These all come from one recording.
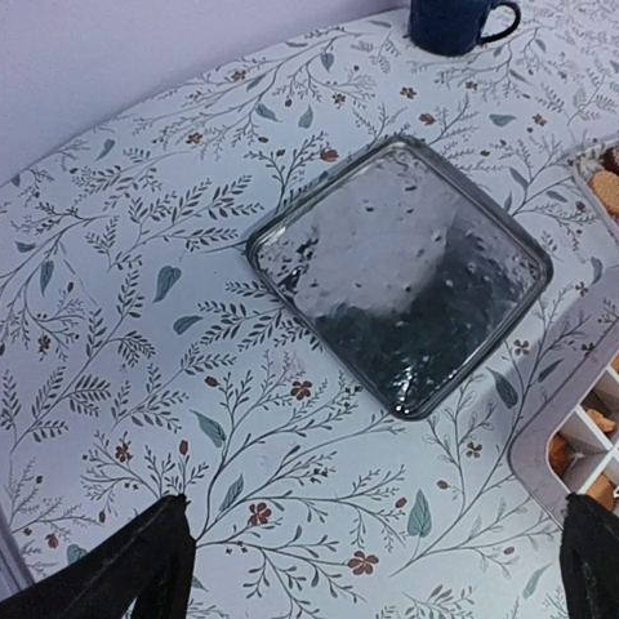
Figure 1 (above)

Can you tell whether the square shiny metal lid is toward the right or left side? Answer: Right.
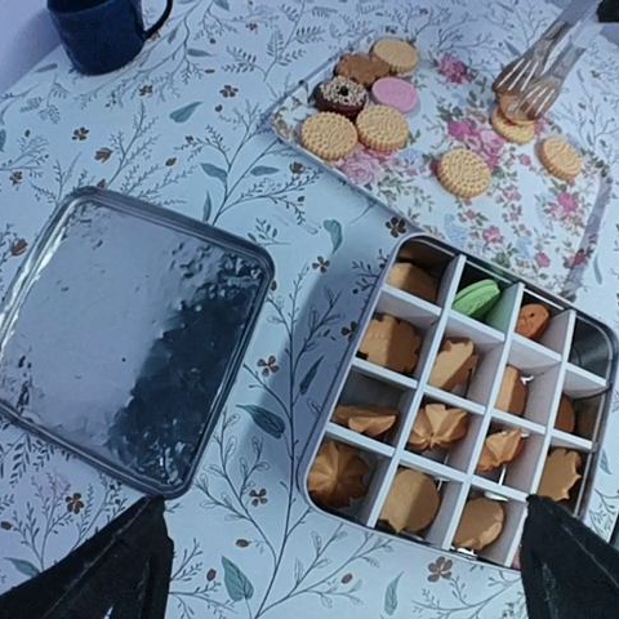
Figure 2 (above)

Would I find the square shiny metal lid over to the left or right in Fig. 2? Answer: Left.
